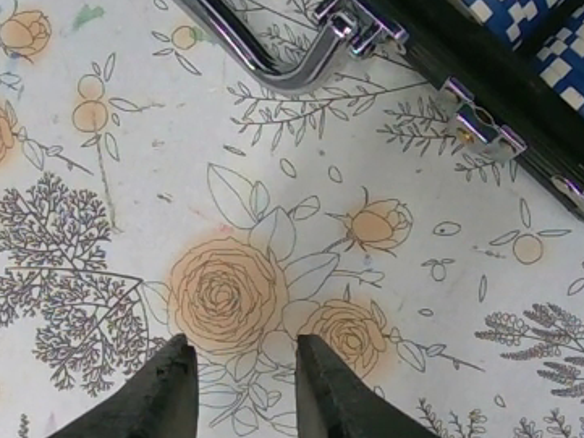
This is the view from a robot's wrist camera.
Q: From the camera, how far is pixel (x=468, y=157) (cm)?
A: It's about 22.8 cm away.
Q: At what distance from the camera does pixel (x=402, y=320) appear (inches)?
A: 8.9 in or so.
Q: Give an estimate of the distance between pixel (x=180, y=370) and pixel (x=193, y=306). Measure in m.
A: Looks like 0.116 m.
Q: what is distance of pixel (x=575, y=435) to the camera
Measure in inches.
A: The depth is 8.6 in.
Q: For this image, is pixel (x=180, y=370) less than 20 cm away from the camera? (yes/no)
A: yes
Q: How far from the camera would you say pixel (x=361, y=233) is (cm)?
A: 23.0 cm from the camera.
